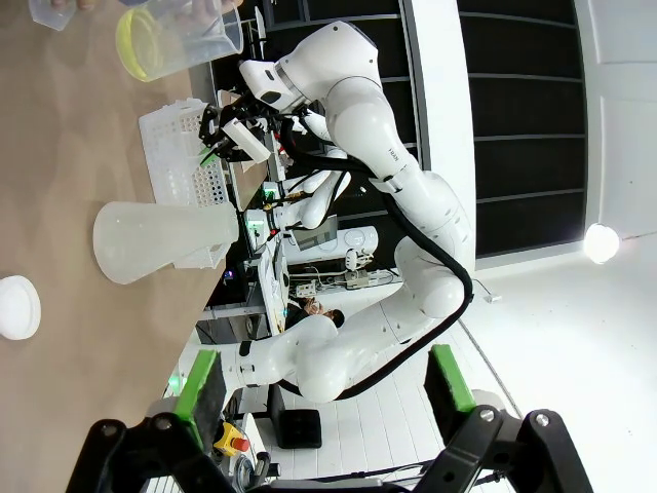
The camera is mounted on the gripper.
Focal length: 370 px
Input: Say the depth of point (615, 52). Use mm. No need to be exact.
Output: approx. 3049 millimeters
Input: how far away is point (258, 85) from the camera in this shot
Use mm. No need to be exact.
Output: approx. 470 millimeters
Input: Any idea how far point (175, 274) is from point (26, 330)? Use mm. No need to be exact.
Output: approx. 377 millimeters
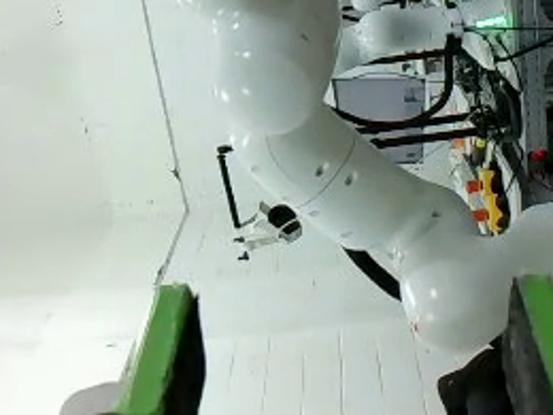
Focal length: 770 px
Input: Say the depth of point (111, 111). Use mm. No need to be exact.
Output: approx. 4899 millimeters
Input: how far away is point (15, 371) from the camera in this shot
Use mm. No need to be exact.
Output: approx. 3625 millimeters
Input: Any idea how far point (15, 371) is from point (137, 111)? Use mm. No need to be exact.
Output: approx. 1959 millimeters
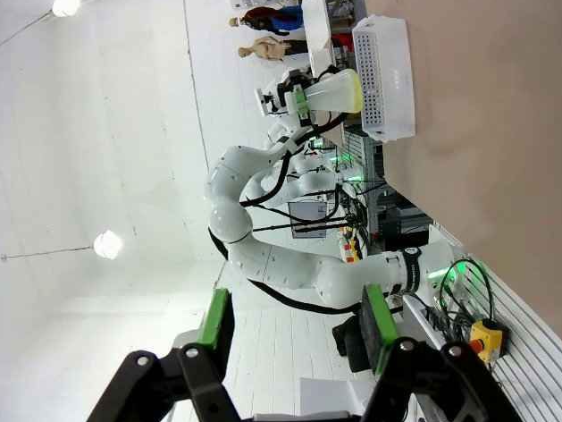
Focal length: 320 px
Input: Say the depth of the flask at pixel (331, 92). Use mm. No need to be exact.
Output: approx. 686 millimeters
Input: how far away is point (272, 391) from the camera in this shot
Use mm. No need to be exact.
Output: approx. 2392 millimeters
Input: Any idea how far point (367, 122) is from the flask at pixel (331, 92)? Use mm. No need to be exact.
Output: approx. 204 millimeters
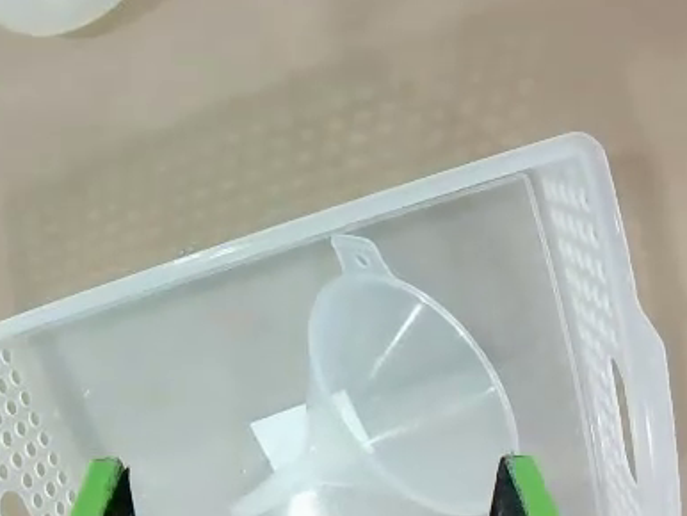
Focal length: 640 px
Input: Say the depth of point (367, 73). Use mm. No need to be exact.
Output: approx. 259 millimeters
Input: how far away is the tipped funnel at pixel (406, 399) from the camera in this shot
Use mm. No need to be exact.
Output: approx. 286 millimeters
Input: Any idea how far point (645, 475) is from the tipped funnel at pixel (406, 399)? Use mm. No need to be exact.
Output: approx. 114 millimeters
